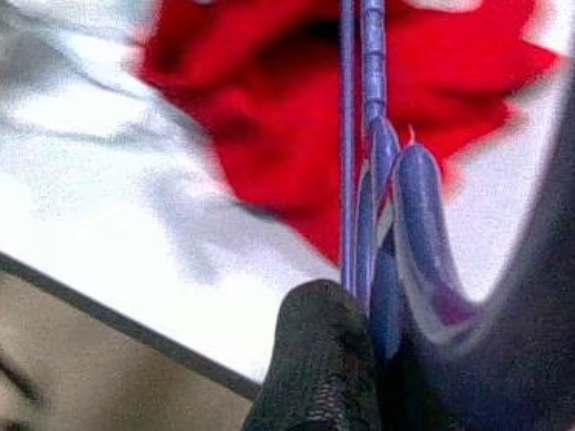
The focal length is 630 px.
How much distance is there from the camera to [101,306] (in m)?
0.26

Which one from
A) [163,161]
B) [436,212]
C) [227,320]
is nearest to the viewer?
[436,212]

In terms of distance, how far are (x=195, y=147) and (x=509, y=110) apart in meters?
0.15

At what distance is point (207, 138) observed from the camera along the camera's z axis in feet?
1.02

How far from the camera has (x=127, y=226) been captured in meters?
0.29

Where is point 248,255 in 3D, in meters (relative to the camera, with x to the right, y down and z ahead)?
(-0.016, 0.017, 0.263)

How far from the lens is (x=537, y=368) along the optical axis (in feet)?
0.20

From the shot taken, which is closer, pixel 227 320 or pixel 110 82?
pixel 227 320

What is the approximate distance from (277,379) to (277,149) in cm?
21.3

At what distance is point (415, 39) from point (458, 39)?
22 millimetres

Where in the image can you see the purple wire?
(374, 82)

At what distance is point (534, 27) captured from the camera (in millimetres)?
325

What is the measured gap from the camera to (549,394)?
2.41 inches

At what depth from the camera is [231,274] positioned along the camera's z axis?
25.8 cm

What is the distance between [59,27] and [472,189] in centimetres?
24.8

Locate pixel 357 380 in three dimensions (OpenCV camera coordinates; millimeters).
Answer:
(8, 18, 67)

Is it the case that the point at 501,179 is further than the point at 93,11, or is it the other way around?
the point at 93,11

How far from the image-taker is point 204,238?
0.28 m
